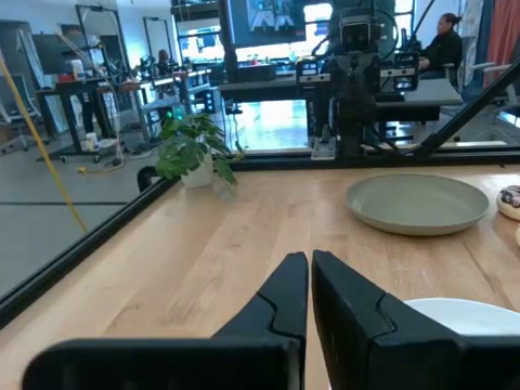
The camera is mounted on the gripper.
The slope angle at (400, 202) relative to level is 6 degrees.
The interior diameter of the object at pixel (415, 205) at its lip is 0.18 meters.
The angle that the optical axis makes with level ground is 22 degrees.
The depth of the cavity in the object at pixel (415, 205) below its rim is 0.02 meters.
